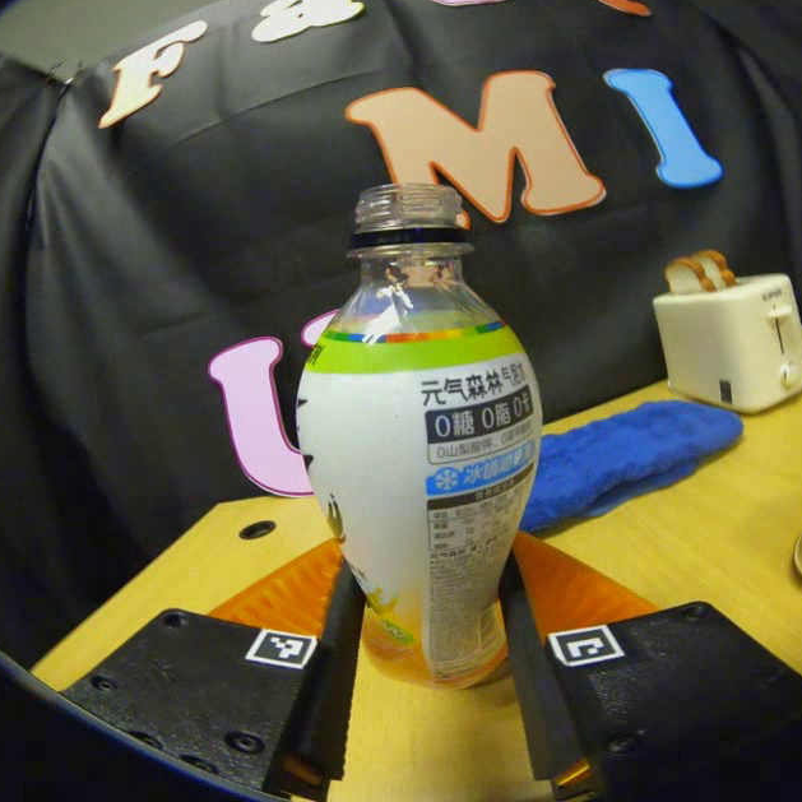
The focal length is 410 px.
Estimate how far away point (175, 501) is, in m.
0.547
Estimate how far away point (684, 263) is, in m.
0.444
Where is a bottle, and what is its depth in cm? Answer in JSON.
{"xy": [418, 404], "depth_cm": 7.2}
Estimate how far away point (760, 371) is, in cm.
34.9
